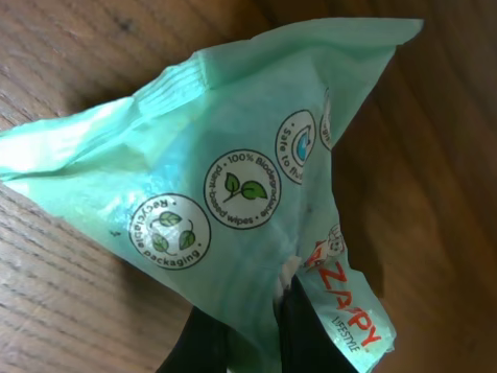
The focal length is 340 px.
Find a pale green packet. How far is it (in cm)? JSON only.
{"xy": [183, 170], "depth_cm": 7.2}
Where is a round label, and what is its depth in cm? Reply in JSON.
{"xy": [242, 184], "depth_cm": 7.3}
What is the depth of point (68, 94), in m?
0.081
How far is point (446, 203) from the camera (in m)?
0.134
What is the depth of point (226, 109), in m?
0.074
